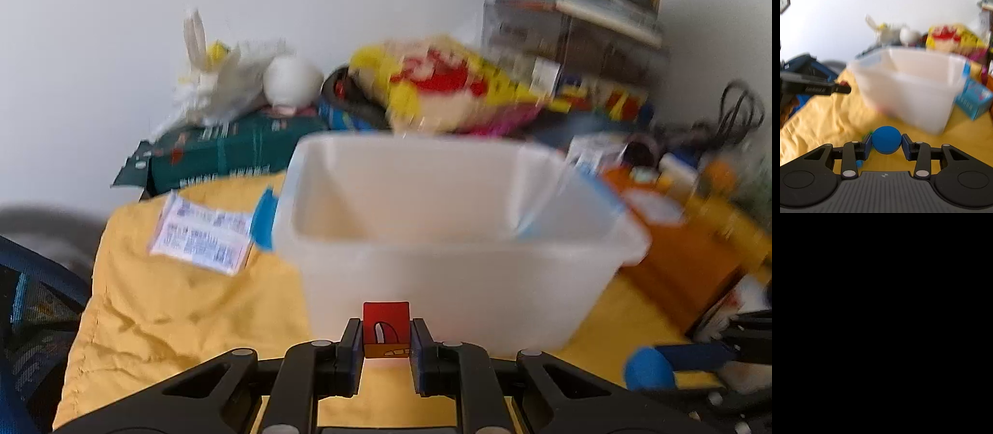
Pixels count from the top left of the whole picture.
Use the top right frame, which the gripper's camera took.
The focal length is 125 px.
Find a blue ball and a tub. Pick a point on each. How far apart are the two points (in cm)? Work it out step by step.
Blue ball: pixel (886, 139), depth ≈ 12.3 cm
Tub: pixel (913, 94), depth ≈ 22.2 cm
Difference in the image plane ≈ 7.4 cm
Depth difference = 22.2 − 12.3 = 9.9 cm
Distance = √(difference in the image plane² + depth difference²) = √(7.4² + 9.9²) = 12.4 cm
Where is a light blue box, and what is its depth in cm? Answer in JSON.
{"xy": [973, 99], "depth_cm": 25.7}
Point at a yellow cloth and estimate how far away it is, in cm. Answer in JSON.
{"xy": [821, 122], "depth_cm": 33.5}
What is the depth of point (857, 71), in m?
0.271
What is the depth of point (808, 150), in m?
0.263
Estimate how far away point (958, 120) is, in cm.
28.1
